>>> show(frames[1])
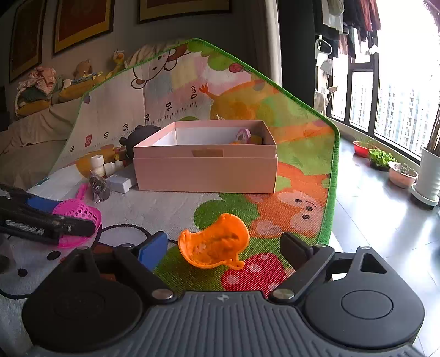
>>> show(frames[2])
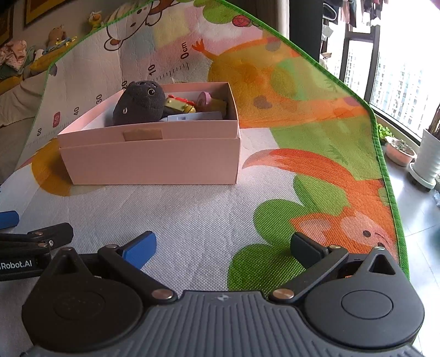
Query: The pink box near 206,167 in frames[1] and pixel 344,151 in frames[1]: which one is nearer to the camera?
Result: the pink box near 206,167 in frames[1]
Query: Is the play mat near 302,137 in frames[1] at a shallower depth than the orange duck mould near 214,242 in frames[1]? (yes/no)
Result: no
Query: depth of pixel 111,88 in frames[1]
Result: around 691 mm
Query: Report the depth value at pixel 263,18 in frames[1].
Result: around 680 mm
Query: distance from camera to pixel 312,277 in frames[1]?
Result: around 64 mm
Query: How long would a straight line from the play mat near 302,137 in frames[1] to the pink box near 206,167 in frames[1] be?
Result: around 296 mm
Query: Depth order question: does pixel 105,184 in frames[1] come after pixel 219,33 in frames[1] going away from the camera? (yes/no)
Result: no
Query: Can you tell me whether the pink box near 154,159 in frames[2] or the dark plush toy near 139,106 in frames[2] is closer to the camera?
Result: the pink box
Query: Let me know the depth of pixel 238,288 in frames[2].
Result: around 123 mm
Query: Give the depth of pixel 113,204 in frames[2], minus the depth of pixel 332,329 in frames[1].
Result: 145 mm
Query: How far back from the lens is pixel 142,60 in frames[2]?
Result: around 447 mm
